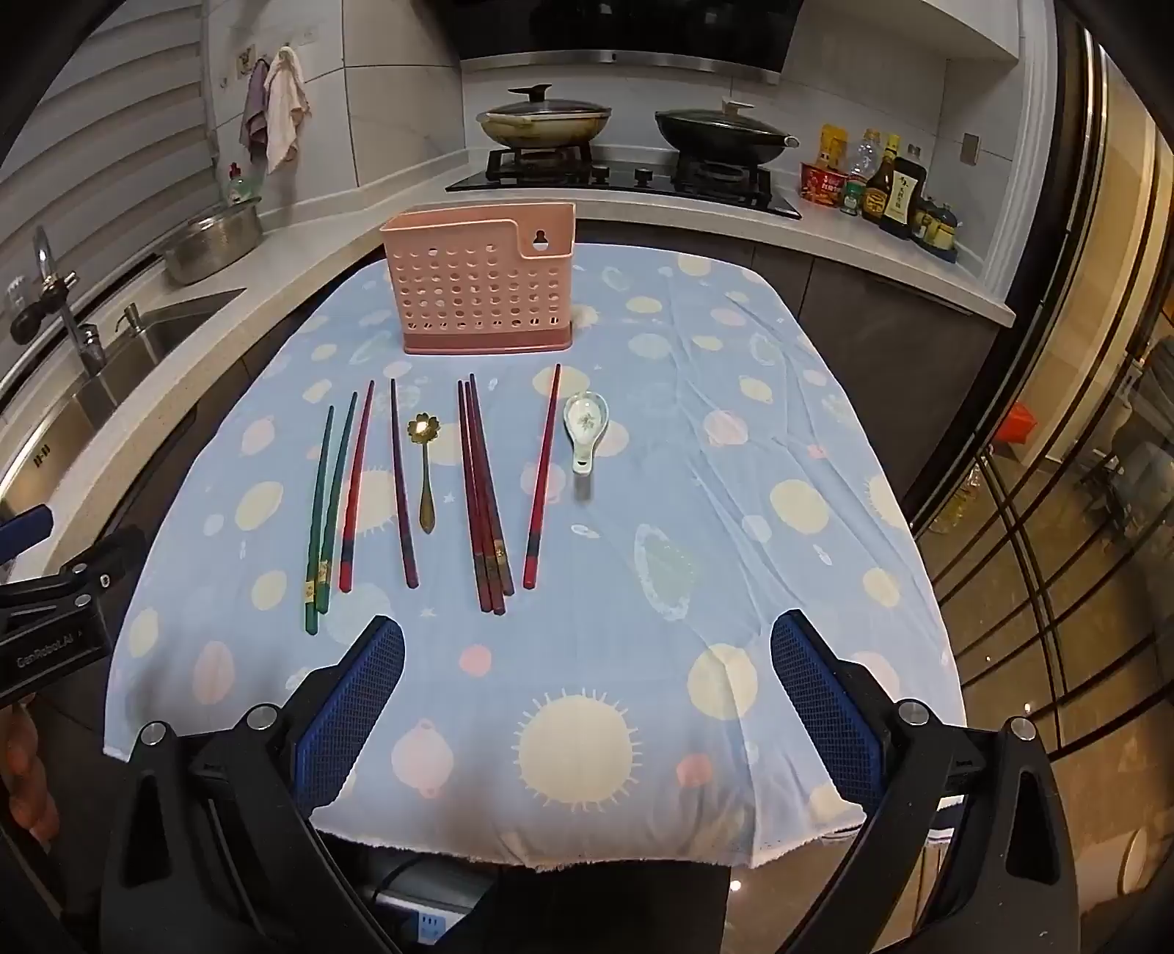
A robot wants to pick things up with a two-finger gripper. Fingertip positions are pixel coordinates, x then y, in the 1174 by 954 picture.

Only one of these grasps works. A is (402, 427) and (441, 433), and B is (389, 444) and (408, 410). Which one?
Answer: A

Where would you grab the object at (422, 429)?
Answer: [[409, 451], [437, 408]]

